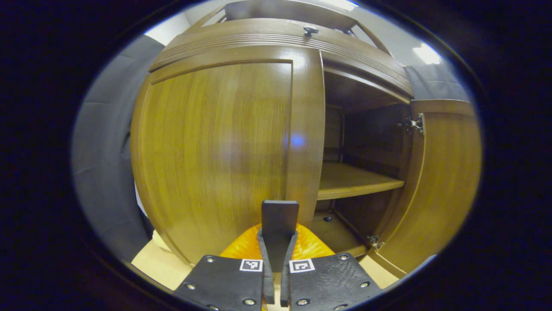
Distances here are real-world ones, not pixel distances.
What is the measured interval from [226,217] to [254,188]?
0.061 m

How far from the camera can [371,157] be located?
36.0cm

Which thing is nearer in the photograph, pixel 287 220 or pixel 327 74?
pixel 287 220

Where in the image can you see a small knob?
(310, 31)

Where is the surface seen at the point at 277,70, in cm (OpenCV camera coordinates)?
(0.3, -11.0, 12.5)

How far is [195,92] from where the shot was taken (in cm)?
12.6

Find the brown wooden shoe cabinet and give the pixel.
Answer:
(276, 41)

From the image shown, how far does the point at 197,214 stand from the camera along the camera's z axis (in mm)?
149

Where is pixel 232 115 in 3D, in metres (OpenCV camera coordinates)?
(-0.043, -0.048, 0.129)

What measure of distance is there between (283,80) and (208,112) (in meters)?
0.090

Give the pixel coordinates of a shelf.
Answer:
(353, 181)

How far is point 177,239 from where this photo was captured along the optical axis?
159mm

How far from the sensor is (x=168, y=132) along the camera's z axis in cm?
13.2

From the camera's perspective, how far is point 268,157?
14.0cm

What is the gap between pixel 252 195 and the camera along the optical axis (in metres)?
0.145

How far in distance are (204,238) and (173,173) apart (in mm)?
122

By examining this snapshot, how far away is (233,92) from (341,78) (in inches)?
6.78

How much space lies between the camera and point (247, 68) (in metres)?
0.123

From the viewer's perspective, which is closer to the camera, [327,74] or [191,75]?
[191,75]
